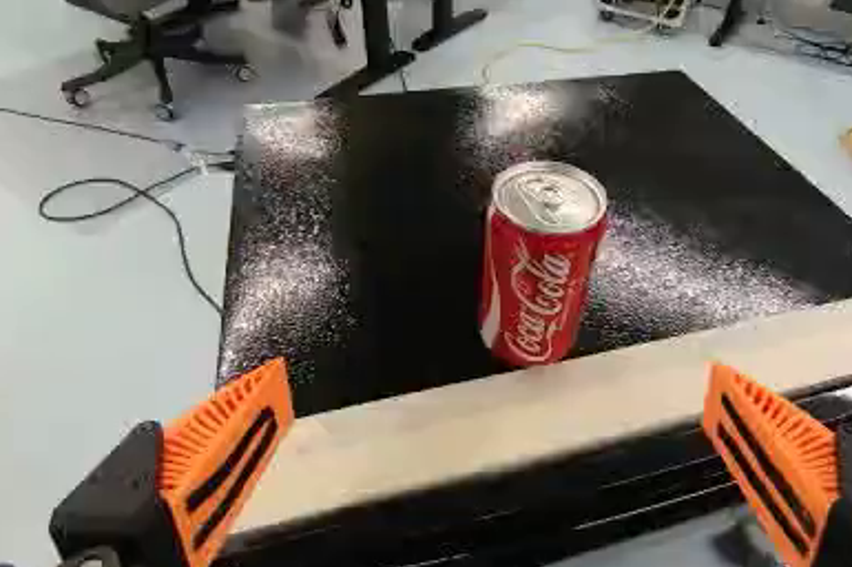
Prompt: Wider than 0.027 metres? I mean the red can. Answer yes or no.
Response: Yes

Prompt: Before I go further, how long is the red can (metres)?
Response: 0.11 metres

